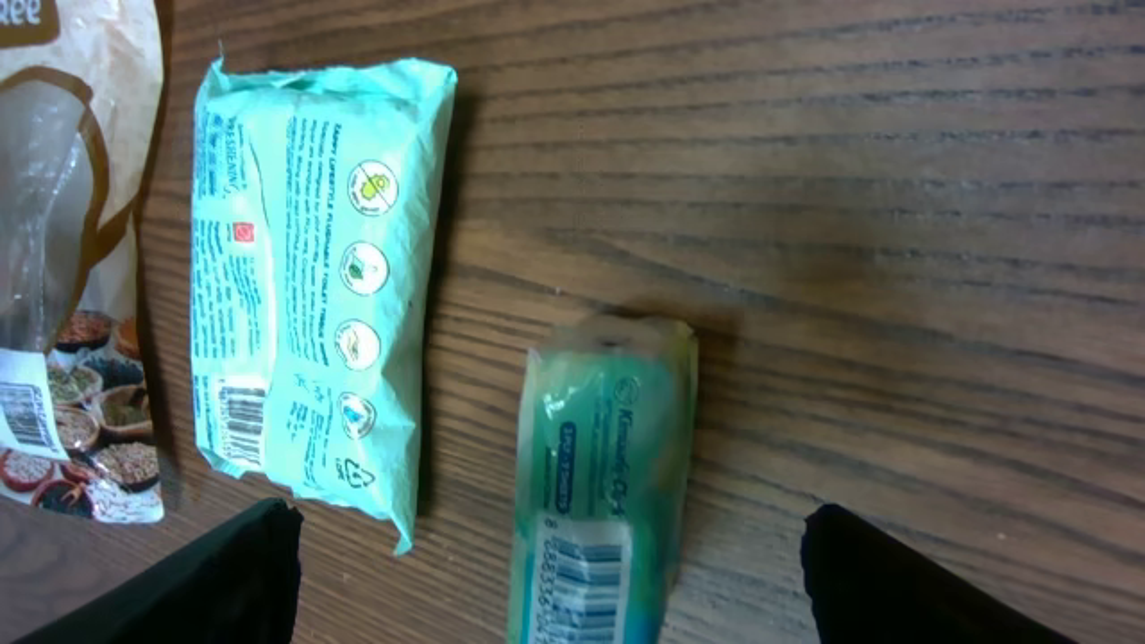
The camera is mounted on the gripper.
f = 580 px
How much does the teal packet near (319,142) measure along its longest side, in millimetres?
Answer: About 116 millimetres
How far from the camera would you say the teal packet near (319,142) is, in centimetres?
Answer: About 13.9 centimetres
